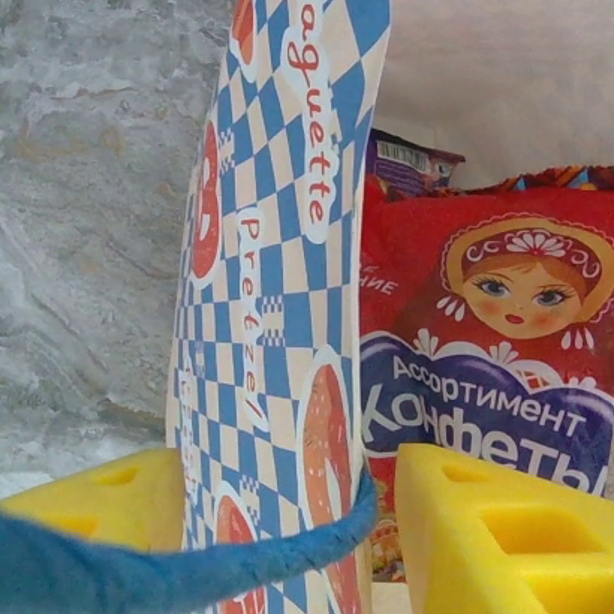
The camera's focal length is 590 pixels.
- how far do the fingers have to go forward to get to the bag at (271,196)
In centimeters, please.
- 5.2cm
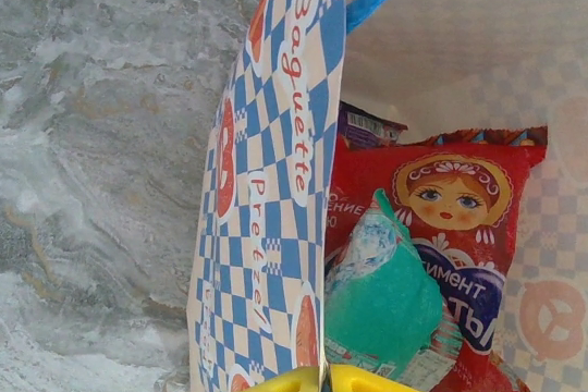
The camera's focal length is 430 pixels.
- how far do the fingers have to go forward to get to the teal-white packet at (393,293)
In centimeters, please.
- 10.8cm
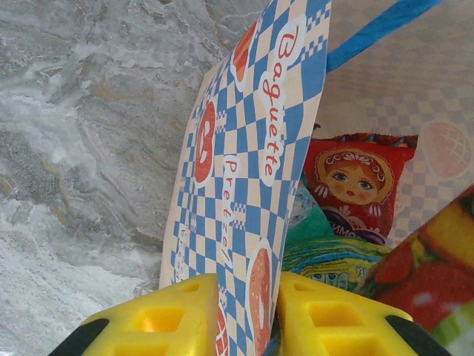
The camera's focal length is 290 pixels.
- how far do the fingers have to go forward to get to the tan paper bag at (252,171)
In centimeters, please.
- 2.6cm
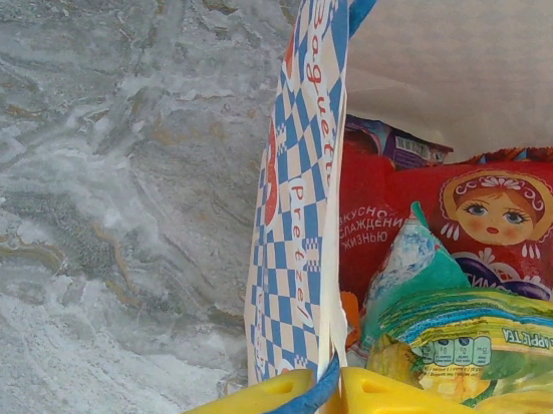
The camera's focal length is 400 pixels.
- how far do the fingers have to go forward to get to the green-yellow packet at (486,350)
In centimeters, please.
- 5.9cm
